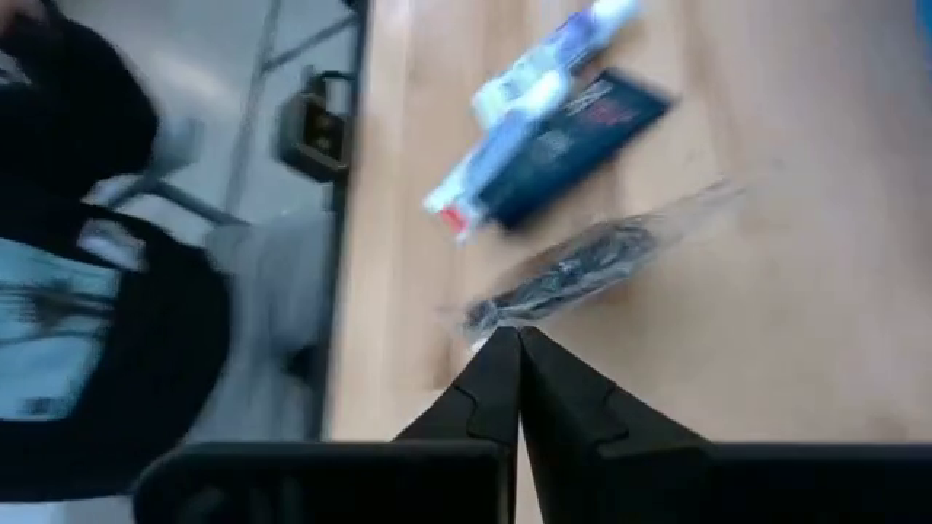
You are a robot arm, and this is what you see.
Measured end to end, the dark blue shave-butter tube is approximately 0.098 meters.
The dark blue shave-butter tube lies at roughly 0.232 meters from the camera.
